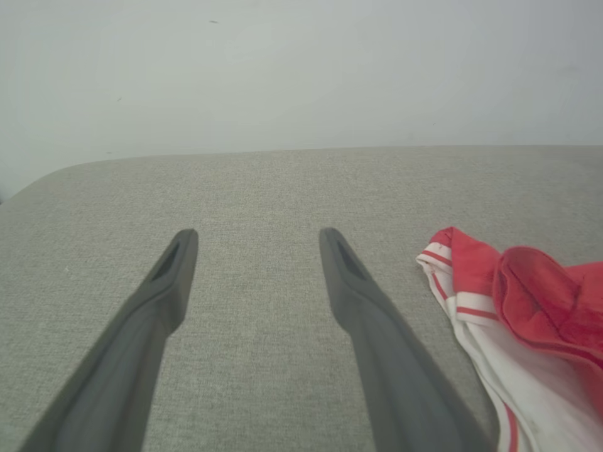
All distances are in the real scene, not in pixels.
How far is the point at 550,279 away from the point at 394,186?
18.0 centimetres

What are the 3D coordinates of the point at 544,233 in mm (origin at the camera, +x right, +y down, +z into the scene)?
(204, 6, 273)

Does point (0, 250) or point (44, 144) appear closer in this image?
point (0, 250)

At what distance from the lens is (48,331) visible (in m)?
0.196

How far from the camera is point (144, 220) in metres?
0.295

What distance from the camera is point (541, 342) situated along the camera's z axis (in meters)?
0.156

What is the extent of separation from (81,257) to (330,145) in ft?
1.664

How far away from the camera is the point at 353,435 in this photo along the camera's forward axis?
0.527 ft

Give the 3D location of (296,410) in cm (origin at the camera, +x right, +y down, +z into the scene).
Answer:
(-0.3, 9.9, 16.7)

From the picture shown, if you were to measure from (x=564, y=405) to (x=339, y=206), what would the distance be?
20.8 centimetres

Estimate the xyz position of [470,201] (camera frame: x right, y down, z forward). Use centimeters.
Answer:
(16.3, -2.4, 31.2)

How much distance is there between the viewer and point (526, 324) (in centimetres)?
17.0

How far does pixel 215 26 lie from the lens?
50.1 centimetres

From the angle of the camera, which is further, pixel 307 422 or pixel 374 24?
pixel 374 24

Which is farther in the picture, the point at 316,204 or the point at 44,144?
the point at 44,144

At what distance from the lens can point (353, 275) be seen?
3.36 inches

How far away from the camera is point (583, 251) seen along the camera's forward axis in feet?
0.836

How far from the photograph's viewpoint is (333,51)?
0.538 m

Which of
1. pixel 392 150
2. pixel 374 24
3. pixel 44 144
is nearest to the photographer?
pixel 392 150

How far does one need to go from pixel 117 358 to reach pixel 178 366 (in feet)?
0.456

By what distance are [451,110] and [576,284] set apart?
1.729 feet

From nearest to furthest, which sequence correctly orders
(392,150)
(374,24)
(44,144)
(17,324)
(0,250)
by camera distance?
(17,324) → (0,250) → (392,150) → (374,24) → (44,144)

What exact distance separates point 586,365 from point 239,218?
0.827ft
